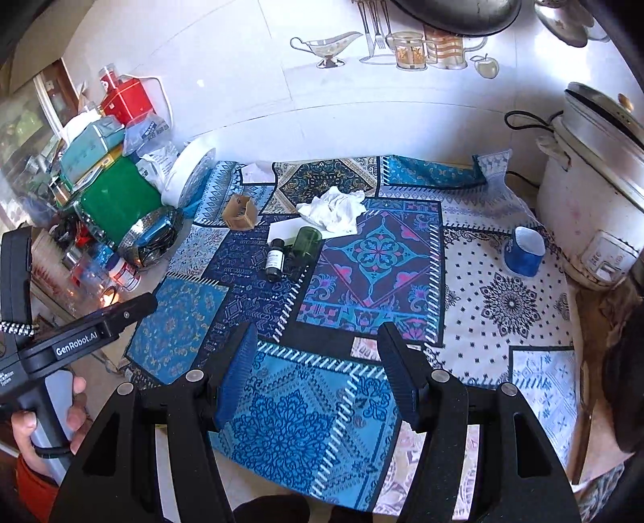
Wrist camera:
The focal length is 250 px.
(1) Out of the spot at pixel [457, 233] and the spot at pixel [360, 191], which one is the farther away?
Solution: The spot at pixel [360, 191]
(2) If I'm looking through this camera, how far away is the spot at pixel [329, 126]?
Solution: 46.6 centimetres
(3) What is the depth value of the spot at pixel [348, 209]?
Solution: 40.4 centimetres
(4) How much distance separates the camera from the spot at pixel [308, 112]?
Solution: 45.1 centimetres
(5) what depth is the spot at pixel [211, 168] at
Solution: 54.4 centimetres
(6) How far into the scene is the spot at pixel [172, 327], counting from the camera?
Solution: 36.7 centimetres
